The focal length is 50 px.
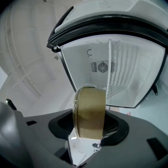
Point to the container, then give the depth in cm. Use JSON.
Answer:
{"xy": [89, 112], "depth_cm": 7.6}

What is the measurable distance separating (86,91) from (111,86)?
1.306 feet

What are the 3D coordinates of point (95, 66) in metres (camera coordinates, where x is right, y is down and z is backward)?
(0.095, -0.140, -0.379)

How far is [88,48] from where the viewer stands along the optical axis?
1.008 feet

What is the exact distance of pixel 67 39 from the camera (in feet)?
0.410

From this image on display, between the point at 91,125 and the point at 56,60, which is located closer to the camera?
the point at 91,125

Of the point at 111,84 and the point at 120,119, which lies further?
the point at 111,84

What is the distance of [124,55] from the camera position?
23.7 centimetres

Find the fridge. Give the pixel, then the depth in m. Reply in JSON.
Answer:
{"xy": [114, 66], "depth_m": 0.314}

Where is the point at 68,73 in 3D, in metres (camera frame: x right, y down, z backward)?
(-0.086, -0.057, -0.260)

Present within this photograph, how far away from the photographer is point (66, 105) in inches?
58.01

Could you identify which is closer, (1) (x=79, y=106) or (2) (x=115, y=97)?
(1) (x=79, y=106)

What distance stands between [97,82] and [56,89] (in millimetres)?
1876

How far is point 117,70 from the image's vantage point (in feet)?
1.067

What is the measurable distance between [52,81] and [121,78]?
272.3cm

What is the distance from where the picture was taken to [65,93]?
5.473ft

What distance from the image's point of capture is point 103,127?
0.068 m

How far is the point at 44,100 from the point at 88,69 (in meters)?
2.027

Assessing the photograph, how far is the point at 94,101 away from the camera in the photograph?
0.267ft
